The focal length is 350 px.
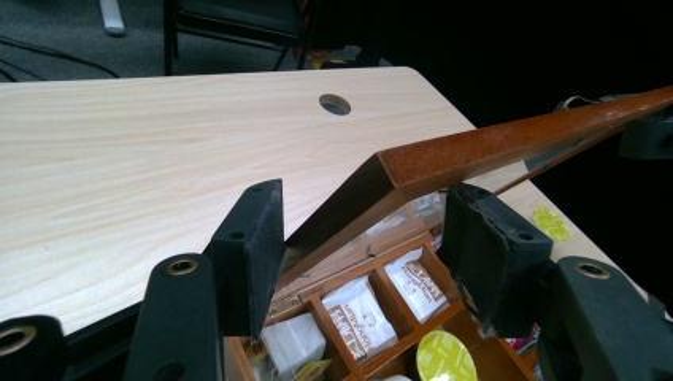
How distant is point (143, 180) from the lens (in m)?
0.322

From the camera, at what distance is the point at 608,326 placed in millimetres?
52

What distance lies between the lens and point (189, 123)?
38.8 cm

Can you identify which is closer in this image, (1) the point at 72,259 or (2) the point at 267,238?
(2) the point at 267,238

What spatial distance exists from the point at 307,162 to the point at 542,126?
326 millimetres

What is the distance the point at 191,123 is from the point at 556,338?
1.304 feet

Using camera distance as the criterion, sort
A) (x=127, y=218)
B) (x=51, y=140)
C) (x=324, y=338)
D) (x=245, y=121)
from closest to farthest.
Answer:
(x=324, y=338) < (x=127, y=218) < (x=51, y=140) < (x=245, y=121)

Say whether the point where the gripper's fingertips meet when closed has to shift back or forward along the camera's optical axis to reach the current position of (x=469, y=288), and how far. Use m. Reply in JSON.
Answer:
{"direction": "back", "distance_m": 0.028}

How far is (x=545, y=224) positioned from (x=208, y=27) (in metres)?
1.008

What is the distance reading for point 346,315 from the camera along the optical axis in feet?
0.877

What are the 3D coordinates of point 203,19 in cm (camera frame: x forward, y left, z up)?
(99.1, 38.4, 49.5)

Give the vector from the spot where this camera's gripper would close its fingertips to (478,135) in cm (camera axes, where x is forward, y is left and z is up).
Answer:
(-2.6, -2.7, 2.1)

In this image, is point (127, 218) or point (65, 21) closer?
point (127, 218)

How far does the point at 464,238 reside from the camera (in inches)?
3.48

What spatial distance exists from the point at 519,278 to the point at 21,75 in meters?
1.551

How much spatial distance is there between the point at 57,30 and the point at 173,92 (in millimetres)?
1340

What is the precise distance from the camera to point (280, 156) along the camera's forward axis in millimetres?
403

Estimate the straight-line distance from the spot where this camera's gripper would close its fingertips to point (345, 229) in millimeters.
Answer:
26

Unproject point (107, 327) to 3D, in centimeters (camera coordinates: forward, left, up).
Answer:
(6.3, 4.3, -2.5)

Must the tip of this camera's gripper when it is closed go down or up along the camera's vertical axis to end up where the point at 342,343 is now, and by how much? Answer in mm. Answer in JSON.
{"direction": "down", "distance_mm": 98}

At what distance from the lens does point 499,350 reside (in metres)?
0.280

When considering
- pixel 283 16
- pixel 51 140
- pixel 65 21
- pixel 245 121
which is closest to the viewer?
pixel 51 140

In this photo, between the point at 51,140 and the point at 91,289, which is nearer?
the point at 91,289

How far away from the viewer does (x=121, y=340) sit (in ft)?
0.212

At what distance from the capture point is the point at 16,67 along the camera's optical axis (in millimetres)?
1137

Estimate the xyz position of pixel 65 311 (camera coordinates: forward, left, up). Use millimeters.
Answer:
(237, 188, -84)

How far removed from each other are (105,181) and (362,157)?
0.285 meters
